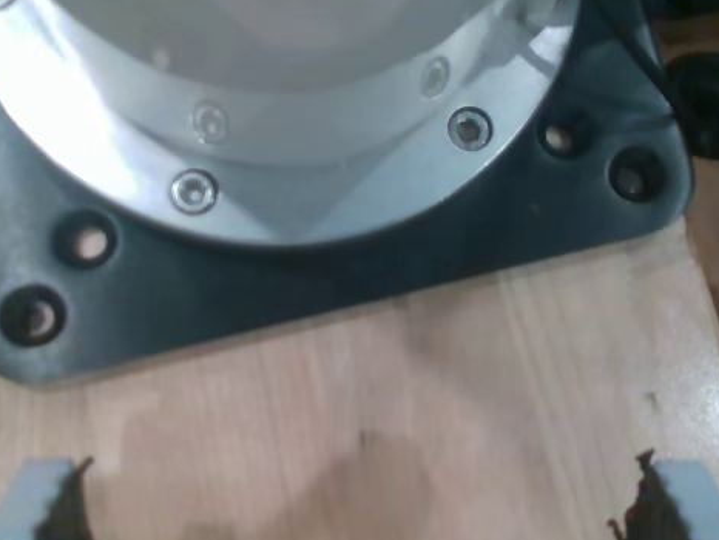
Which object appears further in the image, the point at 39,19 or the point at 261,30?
the point at 39,19

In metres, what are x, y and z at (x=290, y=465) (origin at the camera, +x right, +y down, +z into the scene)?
(-0.013, 0.037, 0.182)

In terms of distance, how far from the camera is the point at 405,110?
171 millimetres

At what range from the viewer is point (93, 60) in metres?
0.15

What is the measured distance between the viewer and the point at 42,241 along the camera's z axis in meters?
0.18

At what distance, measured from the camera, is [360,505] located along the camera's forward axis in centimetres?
18.2

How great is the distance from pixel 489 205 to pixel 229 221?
2.05 inches

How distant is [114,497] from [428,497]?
5.9cm

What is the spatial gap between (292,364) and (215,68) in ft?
0.25

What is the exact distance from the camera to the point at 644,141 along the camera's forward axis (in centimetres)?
19.1

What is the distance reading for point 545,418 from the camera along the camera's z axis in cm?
18.7

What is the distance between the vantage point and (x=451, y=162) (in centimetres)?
17.7

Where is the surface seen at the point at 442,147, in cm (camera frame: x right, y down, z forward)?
(1.6, -2.3, 17.7)

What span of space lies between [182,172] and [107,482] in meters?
0.06

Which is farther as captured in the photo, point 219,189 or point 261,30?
point 219,189

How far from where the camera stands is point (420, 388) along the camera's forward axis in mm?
186

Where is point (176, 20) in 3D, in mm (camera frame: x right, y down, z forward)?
(-22, -30, 113)

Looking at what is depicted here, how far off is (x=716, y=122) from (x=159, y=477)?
13.1 centimetres

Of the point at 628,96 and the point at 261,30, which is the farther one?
the point at 628,96

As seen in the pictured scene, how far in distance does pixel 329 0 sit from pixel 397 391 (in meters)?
0.09

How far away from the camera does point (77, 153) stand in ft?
0.56
